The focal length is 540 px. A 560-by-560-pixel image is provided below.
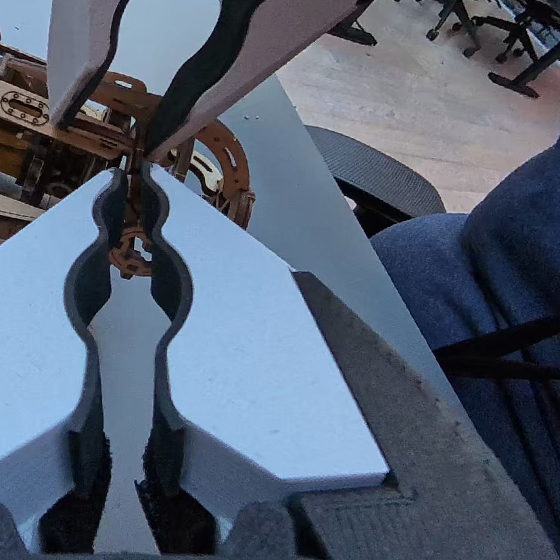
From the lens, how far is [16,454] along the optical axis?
2.48 inches

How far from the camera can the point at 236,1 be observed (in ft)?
0.408

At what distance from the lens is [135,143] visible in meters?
0.144

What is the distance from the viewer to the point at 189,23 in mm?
380

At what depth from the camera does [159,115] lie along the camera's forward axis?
0.139 metres

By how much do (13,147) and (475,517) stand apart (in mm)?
130

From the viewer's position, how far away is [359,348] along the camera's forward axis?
0.088 meters

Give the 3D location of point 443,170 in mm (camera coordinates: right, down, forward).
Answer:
(650, -492, 2561)

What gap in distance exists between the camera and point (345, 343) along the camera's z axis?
0.290ft

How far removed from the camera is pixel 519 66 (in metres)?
4.556

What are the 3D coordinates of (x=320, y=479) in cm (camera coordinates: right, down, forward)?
(0.3, 2.3, 7.0)

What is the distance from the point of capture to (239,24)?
0.405ft

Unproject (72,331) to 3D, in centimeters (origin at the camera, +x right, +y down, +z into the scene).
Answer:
(-3.2, 0.8, 8.0)
